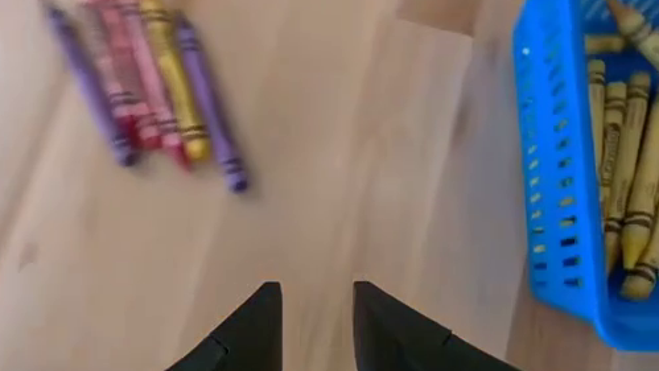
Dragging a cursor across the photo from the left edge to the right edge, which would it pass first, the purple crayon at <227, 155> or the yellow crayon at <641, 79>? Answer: the purple crayon
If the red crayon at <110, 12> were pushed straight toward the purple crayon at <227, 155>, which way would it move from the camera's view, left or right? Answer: right
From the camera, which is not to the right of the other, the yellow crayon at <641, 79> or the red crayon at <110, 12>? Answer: the red crayon
